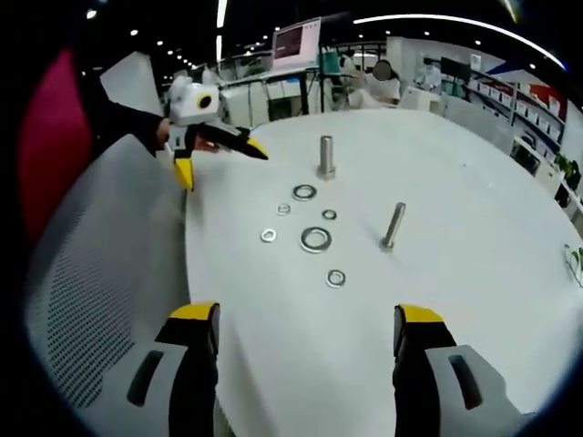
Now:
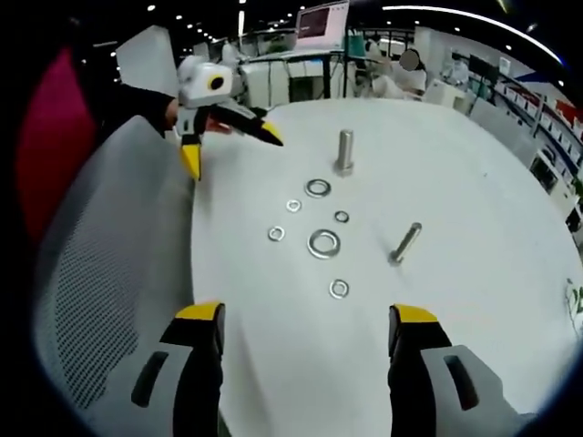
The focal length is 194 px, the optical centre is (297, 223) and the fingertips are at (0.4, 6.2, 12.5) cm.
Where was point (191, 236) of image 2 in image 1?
[185, 246]
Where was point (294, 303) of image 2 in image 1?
[291, 297]
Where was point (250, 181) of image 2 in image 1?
[240, 192]
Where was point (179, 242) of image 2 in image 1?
[174, 256]
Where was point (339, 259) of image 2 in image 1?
[331, 252]
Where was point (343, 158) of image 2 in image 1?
[326, 163]
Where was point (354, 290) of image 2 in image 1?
[350, 279]
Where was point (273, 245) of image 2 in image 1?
[266, 246]
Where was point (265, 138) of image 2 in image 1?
[251, 153]
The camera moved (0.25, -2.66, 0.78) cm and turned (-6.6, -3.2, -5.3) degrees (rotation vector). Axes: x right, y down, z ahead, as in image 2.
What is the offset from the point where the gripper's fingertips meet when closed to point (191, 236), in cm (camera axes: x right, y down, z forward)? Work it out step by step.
Match in image 1: (185, 246)
Lens distortion: noticeable, but triangulation still works here
Without the rotation = (185, 246) rotated by (6.6, 3.2, 5.3) degrees = (199, 214)
Parallax in y = 214 − 236 = -22 px
Pixels from centre = 214 − 223 = -9 px
Depth = (focal length × move down − pixels from centre × move ahead) / parallax = (194 × (-2.66) − (-9) × 0.78) / (-22) = (-516.04 − (-7.02)) / (-22) = -509.02 / (-22) = 23.1 cm
Right of the camera ≈ -14.2 cm
Down from the camera ≈ 1.8 cm
Offset = (right, down, depth) − fingertips = (-14.2, 1.8, 23.1) − (0.4, 6.2, 12.5) = (-14.6, -4.4, 10.6) cm
Would closing now pinch that exact spot? no
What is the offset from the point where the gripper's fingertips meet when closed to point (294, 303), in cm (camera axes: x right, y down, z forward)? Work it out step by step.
Match in image 1: (291, 297)
Lens distortion: small
Without the rotation = (291, 297) rotated by (6.6, 3.2, 5.3) degrees = (296, 272)
Parallax in y = 272 − 303 = -31 px
Pixels from centre = 272 − 223 = 49 px
Depth = (focal length × move down − pixels from centre × move ahead) / parallax = (194 × (-2.66) − 49 × 0.78) / (-31) = (-516.04 − 38.22) / (-31) = -554.26 / (-31) = 17.9 cm
Right of the camera ≈ -0.3 cm
Down from the camera ≈ 7.9 cm
Offset = (right, down, depth) − fingertips = (-0.3, 7.9, 17.9) − (0.4, 6.2, 12.5) = (-0.7, 1.7, 5.4) cm
Would closing now pinch that exact spot? no
